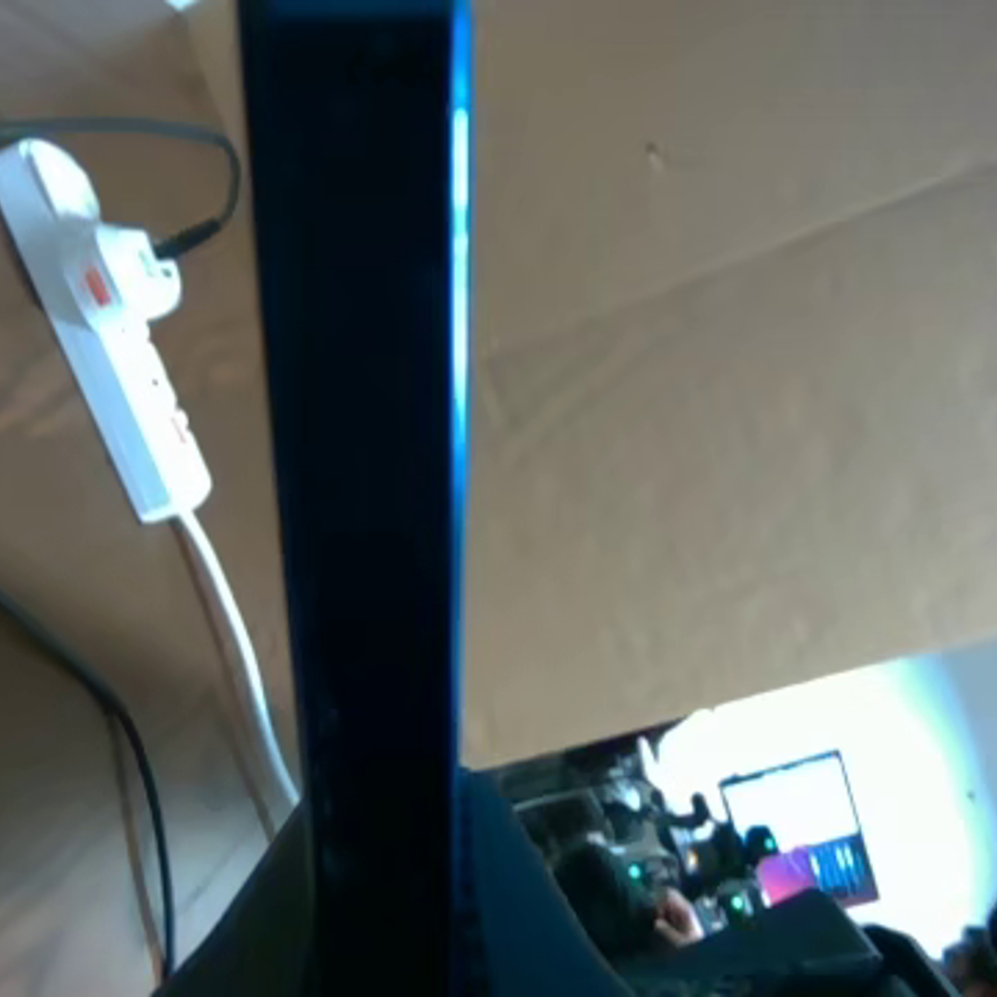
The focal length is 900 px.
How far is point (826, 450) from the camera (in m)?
0.85
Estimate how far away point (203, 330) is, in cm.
66.9
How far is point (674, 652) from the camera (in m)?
0.92
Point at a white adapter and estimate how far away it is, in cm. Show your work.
Pixel: (106, 281)
Endpoints: (42, 142), (205, 497)
Size in the image = sqrt((205 - 42)**2 + (497 - 142)**2) = 391 px
Physical size ~ 20.5 cm
Distance = focal length * physical size / size in the image = 900 * 20.5 / 391 = 47.2 cm
